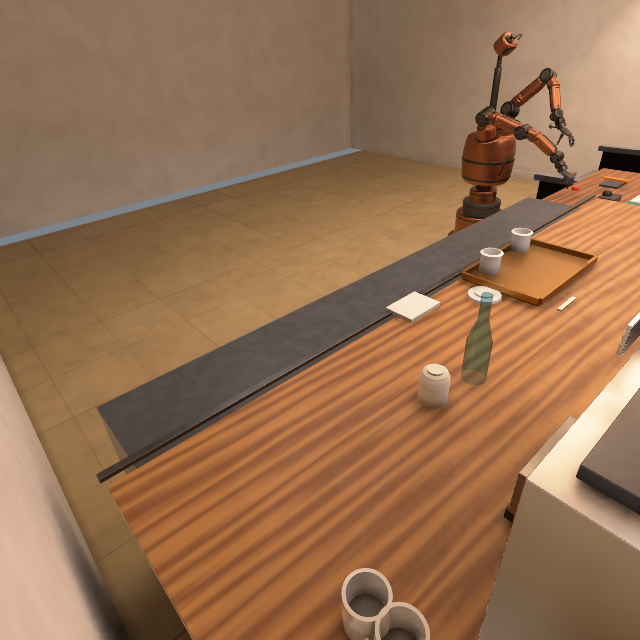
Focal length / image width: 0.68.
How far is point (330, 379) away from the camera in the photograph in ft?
4.71

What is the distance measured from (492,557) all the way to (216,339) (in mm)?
2618

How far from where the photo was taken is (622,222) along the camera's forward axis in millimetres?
2401

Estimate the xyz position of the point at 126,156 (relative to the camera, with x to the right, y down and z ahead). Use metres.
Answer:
(-2.579, -2.179, 5.928)

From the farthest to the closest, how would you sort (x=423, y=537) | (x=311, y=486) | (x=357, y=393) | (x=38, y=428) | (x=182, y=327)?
(x=182, y=327) → (x=38, y=428) → (x=357, y=393) → (x=311, y=486) → (x=423, y=537)

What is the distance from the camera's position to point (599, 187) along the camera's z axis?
3.17 metres

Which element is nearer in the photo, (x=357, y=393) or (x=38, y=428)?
(x=357, y=393)

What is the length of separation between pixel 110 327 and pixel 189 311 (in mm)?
608

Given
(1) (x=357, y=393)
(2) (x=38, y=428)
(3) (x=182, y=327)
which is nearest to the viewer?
(1) (x=357, y=393)

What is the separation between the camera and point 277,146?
7417 millimetres

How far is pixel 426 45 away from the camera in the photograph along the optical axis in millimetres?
6585

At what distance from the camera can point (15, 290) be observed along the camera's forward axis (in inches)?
162.48

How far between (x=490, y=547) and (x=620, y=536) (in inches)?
23.56

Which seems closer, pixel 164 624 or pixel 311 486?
pixel 311 486

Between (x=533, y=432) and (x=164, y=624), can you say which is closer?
(x=533, y=432)

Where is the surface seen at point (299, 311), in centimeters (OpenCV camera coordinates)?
(-8.7, -3.6, 189.8)

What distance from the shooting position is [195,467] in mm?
1166

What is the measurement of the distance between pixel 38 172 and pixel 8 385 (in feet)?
13.50

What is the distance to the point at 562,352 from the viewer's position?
4.881 feet

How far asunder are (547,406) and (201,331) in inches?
102.59

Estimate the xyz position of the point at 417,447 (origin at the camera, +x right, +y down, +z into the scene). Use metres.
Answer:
(0.259, 0.339, 1.182)

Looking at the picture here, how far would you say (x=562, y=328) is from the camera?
1.60 meters

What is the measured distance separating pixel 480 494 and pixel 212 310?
290.3 cm
